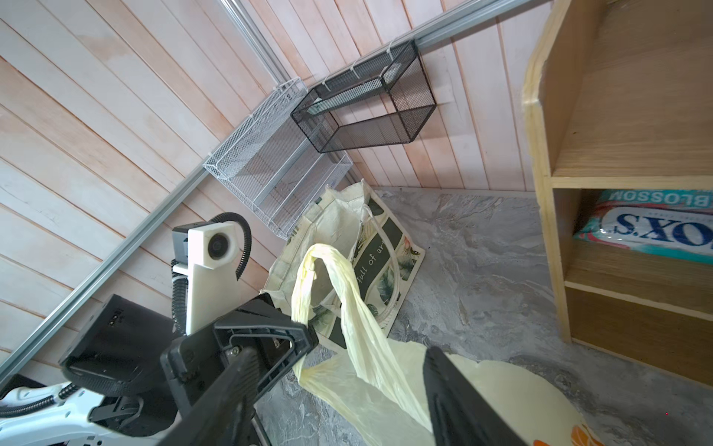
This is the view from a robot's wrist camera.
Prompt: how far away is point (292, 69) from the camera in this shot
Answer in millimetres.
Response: 749 mm

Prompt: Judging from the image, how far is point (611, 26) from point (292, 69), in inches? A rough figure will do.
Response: 27 in

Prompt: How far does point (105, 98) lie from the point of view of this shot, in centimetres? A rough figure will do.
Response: 56 cm

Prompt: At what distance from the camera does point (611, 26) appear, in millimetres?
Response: 252 mm

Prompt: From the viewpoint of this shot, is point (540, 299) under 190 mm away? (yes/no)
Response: no

